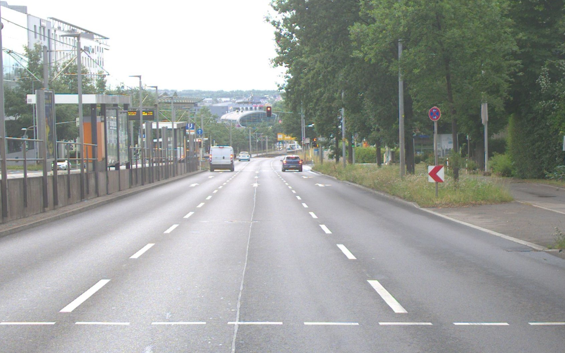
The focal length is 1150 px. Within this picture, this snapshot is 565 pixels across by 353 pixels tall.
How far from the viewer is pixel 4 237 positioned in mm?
21217

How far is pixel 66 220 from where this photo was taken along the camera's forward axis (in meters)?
27.5

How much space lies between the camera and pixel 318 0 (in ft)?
146

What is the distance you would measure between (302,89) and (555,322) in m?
68.9

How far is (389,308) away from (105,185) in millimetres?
27550

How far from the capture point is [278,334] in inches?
396

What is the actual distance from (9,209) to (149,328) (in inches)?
581

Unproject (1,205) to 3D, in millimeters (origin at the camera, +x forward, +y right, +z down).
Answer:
(23551, -5795, 602)

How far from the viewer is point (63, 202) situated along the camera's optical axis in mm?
30646

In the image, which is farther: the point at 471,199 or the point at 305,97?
the point at 305,97

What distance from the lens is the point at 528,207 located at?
33.4 meters

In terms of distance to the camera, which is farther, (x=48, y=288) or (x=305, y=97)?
(x=305, y=97)

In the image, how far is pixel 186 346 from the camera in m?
9.42

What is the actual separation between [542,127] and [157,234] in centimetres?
3008

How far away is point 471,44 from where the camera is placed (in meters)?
35.2

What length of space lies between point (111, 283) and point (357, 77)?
36912mm

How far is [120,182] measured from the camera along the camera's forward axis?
42319 millimetres

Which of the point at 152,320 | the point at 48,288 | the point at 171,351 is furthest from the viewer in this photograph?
the point at 48,288

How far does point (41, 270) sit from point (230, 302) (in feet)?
13.6

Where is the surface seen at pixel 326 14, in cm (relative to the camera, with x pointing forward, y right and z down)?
(4537, 173, -635)

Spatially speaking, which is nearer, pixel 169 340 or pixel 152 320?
pixel 169 340

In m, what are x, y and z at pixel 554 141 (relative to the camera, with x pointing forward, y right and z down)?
(49.07, 11.62, -1.46)

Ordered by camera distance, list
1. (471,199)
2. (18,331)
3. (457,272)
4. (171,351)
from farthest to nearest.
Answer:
(471,199)
(457,272)
(18,331)
(171,351)
